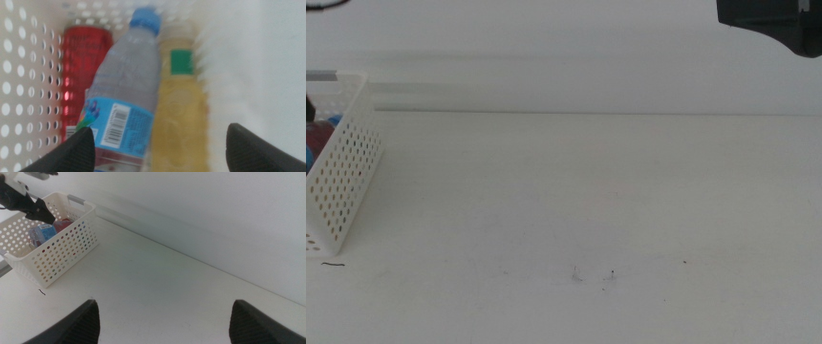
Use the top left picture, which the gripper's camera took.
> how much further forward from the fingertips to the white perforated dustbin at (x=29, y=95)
approximately 88 mm
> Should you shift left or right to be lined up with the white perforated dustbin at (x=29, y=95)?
left
